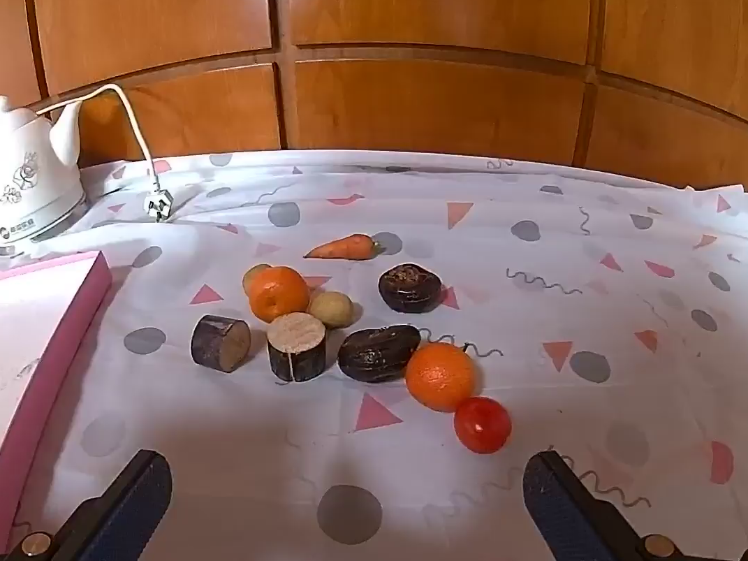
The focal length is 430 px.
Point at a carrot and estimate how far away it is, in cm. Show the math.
Location: (357, 245)
Opposite edges: (317, 247), (378, 247)
Apparent size = 378 − 317 = 61 px
Real size ≈ 5.1 cm
Depth = focal length × real size ÷ apparent size = 430 × 5.1 ÷ 61 = 36.0 cm
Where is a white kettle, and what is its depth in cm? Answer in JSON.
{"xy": [27, 176], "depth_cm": 38.0}
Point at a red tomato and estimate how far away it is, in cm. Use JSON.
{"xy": [481, 422], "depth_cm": 20.3}
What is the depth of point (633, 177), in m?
0.475
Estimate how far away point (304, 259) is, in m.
0.360
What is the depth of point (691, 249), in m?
0.358
